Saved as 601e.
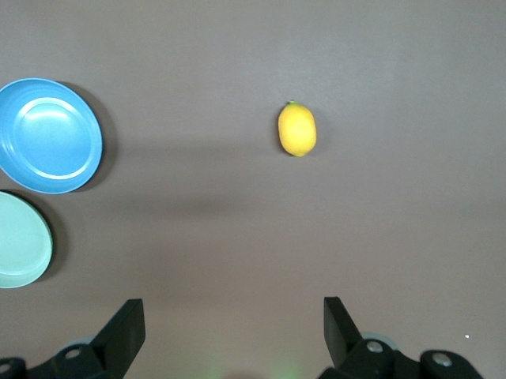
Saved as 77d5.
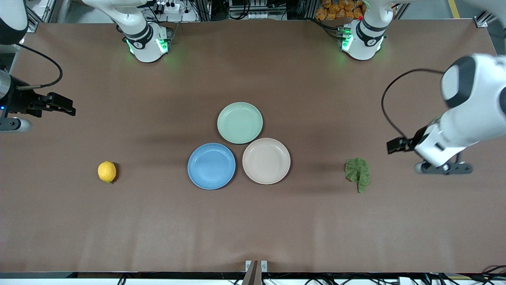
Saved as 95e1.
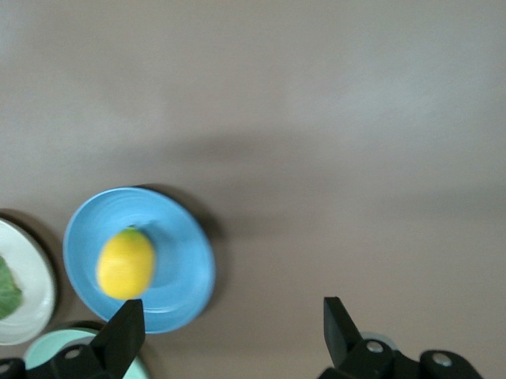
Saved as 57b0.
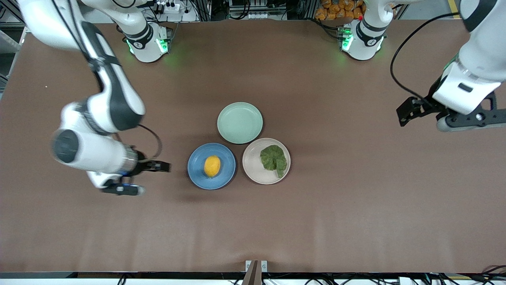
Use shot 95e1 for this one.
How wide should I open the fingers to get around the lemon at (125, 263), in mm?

Approx. 61 mm

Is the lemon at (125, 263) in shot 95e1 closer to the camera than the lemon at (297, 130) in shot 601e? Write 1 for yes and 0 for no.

1

